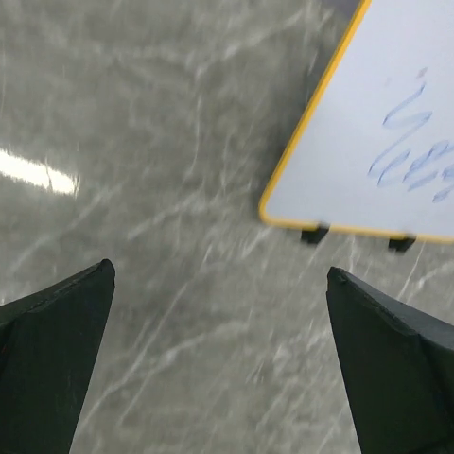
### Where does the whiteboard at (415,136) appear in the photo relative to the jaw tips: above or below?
In the photo, the whiteboard at (415,136) is above the jaw tips.

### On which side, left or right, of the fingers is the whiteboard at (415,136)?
My answer: right.

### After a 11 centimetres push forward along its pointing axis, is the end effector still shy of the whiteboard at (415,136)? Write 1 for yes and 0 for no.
1

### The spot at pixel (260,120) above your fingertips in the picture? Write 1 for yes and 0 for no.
1.

